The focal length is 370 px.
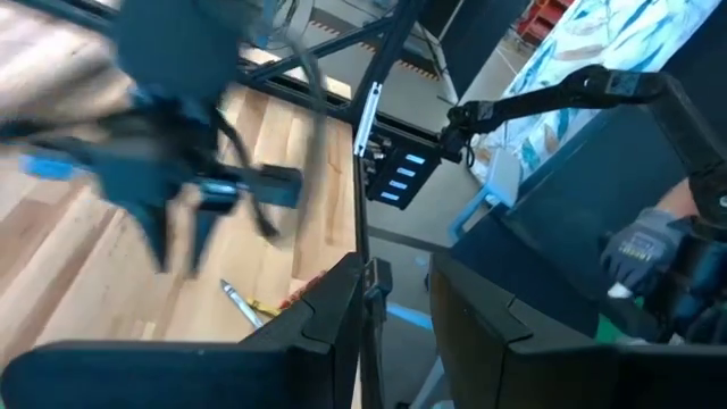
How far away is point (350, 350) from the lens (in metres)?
0.077

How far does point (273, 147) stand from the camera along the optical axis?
2.125 feet

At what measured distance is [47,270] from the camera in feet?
1.198

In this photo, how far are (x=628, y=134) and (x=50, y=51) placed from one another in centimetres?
139.3

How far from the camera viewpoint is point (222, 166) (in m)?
0.278

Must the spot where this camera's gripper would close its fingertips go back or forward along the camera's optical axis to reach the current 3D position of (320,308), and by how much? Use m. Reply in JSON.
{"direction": "back", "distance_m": 0.040}

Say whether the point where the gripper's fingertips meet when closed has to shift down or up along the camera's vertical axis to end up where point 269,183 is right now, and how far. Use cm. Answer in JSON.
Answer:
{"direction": "up", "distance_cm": 3.7}

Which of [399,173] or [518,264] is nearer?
[399,173]

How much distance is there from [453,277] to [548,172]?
4.380ft

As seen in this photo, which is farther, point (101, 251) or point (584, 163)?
point (584, 163)

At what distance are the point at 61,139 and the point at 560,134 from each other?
2.259 metres

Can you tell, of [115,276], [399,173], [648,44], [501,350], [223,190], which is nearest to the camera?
[501,350]

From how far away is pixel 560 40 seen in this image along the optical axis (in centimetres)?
233.4

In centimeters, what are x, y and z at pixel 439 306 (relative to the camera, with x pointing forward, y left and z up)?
(9.2, -1.8, -2.5)

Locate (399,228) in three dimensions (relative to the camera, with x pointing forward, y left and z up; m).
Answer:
(1.855, -0.168, -0.107)

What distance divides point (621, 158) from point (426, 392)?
1006 millimetres

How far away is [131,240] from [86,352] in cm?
46.0

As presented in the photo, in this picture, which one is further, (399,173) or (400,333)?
(400,333)

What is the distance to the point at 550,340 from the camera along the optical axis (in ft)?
0.193

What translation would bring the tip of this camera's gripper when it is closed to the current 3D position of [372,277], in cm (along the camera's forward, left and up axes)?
(37.2, 0.2, -7.3)

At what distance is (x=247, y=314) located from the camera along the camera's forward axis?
0.421m

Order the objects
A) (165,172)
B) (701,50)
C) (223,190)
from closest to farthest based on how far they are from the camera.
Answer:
(165,172) < (223,190) < (701,50)

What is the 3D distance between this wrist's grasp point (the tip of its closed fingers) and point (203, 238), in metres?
0.227

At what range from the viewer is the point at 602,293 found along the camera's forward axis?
4.186 ft

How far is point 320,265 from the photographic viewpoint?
517 mm

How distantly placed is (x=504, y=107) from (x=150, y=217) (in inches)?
28.78

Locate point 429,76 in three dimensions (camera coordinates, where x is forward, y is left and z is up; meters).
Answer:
(3.811, -0.665, 1.359)
